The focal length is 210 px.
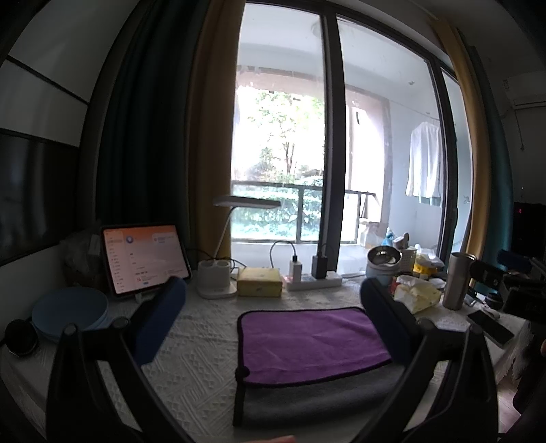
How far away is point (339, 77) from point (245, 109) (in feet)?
1.45

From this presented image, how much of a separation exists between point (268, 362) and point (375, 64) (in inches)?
50.71

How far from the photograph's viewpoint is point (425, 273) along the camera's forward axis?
1.959ft

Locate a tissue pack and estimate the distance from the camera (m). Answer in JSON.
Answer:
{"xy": [414, 294], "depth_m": 0.416}

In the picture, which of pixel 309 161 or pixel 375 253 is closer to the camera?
pixel 375 253

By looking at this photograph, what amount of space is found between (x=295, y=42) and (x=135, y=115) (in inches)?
30.39

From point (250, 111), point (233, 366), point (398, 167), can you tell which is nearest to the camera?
point (233, 366)

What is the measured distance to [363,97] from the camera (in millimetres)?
804

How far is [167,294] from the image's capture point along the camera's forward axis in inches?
3.38

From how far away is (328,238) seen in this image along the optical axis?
793 mm

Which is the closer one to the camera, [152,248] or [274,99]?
[152,248]

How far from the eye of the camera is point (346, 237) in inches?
35.79

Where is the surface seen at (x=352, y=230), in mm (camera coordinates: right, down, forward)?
(371, 41, 915)

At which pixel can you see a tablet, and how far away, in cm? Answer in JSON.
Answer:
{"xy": [143, 258], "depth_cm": 46.0}

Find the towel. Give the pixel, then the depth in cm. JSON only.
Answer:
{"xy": [310, 344], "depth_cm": 33.4}

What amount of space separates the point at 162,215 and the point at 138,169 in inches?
6.54

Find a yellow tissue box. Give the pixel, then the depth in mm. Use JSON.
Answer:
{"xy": [259, 280], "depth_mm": 529}

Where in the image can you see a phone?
[490, 327]

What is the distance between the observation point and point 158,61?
449 mm

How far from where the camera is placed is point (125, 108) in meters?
0.47

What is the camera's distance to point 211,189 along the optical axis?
0.60m

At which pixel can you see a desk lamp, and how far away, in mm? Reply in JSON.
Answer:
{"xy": [218, 272], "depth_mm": 540}

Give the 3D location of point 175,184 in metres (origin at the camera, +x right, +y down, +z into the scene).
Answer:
(-0.273, -0.104, 0.547)
